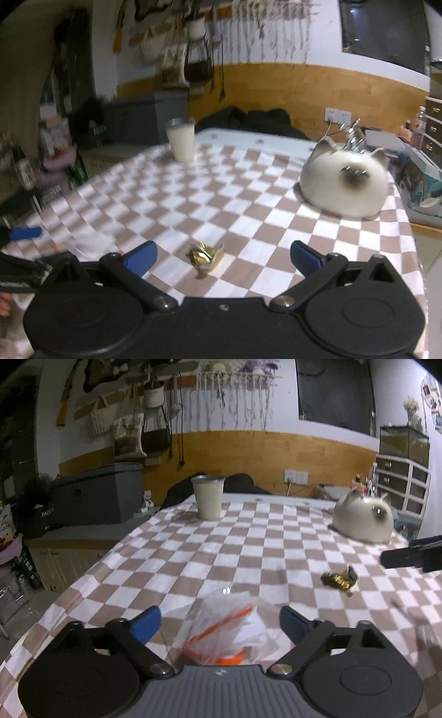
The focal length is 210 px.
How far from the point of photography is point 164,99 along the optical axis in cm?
128.5

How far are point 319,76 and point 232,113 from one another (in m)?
0.606

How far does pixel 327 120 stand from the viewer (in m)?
1.117

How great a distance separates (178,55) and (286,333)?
1.682 metres

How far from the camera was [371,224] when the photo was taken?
0.288 meters

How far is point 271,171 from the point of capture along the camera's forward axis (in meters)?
0.470

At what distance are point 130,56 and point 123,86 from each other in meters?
0.340

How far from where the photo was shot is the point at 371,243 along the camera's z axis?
0.251 meters

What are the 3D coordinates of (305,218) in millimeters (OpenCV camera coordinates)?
(132, 45, 318)

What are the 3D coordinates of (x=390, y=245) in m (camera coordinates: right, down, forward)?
(0.257, 0.086, 0.236)

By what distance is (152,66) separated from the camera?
1520mm

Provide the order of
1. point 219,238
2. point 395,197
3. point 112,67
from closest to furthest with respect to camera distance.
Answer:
point 219,238 → point 395,197 → point 112,67

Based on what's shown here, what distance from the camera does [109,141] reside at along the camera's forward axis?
5.353 feet

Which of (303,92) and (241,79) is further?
(241,79)

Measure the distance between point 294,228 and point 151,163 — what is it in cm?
43.1

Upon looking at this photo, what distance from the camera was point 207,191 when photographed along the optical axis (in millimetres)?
412

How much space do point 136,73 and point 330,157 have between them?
201.2cm

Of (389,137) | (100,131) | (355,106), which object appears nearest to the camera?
(389,137)

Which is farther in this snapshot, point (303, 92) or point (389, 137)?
point (303, 92)

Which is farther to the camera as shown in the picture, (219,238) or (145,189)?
(145,189)

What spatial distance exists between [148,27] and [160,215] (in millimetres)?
1901

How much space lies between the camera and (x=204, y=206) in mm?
366

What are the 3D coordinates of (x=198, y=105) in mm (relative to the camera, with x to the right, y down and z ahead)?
(-207, -672, 1497)
